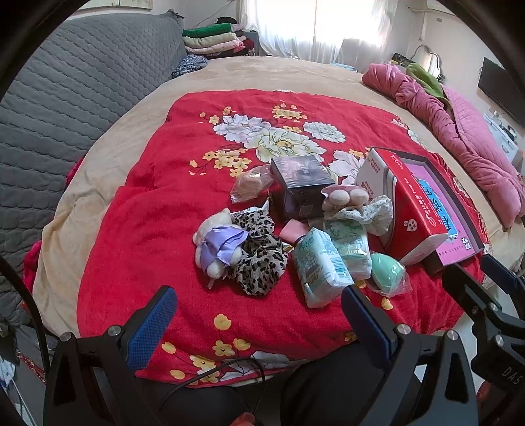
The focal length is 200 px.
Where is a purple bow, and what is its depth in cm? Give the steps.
Pixel: (219, 243)
Opposite edges: (204, 270), (232, 226)
Apparent size = √((232 - 204)² + (270 - 226)²) = 52 px
Real size ≈ 5.6 cm
Depth = focal length · real size / apparent size = 200 · 5.6 / 52 = 21.5 cm
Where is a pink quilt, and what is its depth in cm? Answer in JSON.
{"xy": [390, 80], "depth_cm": 72.7}
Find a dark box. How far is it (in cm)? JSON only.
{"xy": [301, 178], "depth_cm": 26.3}
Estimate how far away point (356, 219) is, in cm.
20.5
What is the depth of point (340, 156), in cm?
38.8
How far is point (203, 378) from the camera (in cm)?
18.0
